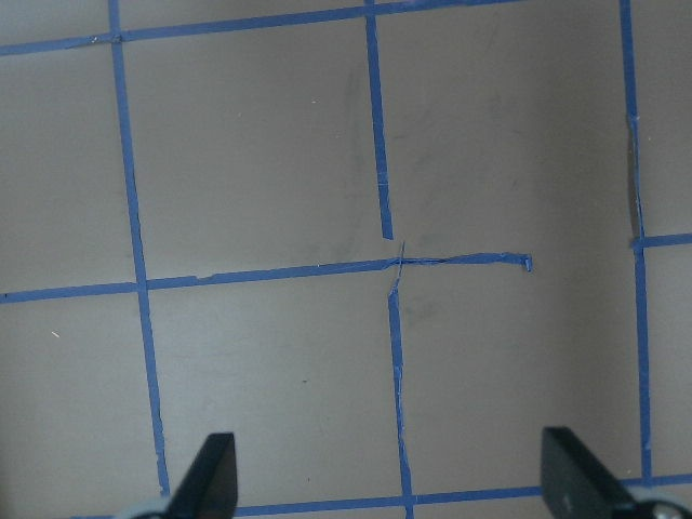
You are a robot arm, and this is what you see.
[INFO] range to pixel (560, 501) (cm): 13
[INFO] pixel (556, 89) camera depth (cm): 47
[INFO] measured depth of pixel (314, 278) (cm): 49
[INFO] pixel (447, 464) camera range (cm): 50
[INFO] pixel (190, 185) range from camera (cm): 48
